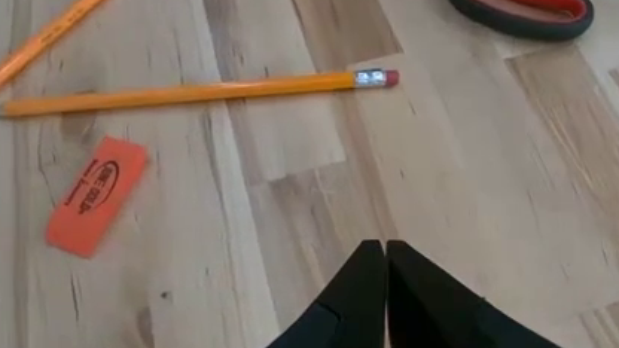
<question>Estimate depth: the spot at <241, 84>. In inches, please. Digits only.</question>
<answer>8.6</answer>
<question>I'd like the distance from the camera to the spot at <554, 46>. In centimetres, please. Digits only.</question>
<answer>22.4</answer>
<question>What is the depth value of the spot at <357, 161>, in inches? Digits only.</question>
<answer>8.0</answer>
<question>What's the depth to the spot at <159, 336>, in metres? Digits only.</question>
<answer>0.175</answer>
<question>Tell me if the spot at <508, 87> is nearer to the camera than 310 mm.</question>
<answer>yes</answer>
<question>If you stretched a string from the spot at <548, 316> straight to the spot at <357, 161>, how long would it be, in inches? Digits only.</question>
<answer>3.7</answer>
